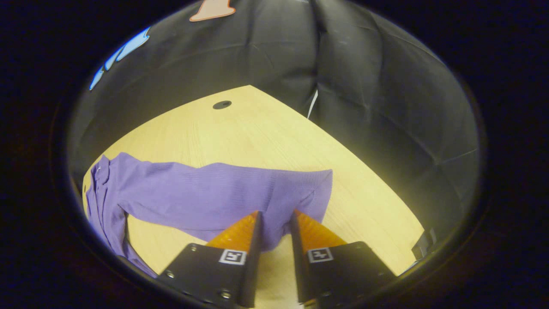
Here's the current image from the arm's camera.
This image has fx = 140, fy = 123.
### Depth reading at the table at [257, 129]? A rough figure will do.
22cm.

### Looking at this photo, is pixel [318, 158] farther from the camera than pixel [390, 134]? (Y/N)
N.

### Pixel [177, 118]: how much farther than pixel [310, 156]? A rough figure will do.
12cm.

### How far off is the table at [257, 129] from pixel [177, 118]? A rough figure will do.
26cm.

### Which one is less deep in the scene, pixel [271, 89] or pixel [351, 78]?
Pixel [351, 78].

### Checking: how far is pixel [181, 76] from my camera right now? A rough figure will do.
31cm.

